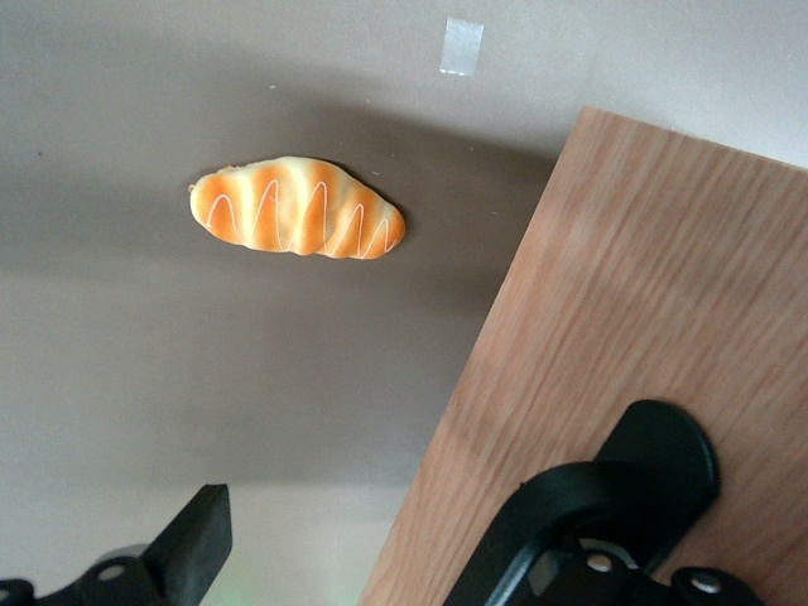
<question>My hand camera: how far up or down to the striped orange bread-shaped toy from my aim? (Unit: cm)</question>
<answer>up by 9.2</answer>
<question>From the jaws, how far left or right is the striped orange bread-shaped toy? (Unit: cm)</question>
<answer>left by 5.2</answer>
